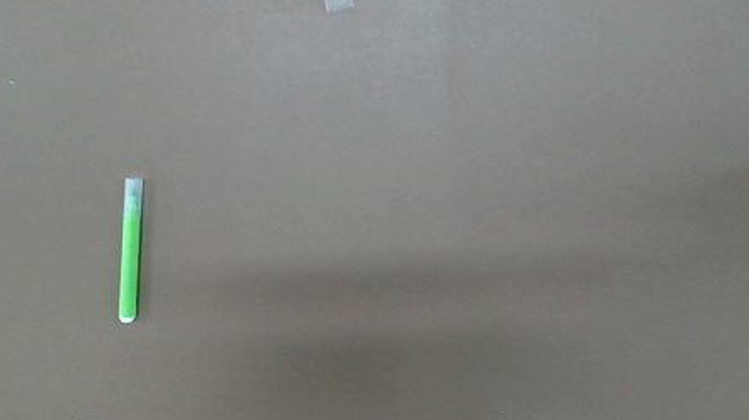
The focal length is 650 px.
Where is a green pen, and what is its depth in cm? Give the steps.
Position in the image: (133, 183)
Edges: (127, 321), (134, 179)
Span in the image = sqrt((134 - 127)**2 + (321 - 179)**2) = 142 px
Real span ~ 13.2 cm
Depth = focal length * real span / span in the image = 650 * 13.2 / 142 = 60.4 cm
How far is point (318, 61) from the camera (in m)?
0.56
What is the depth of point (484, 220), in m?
0.56
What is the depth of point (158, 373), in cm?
60.2
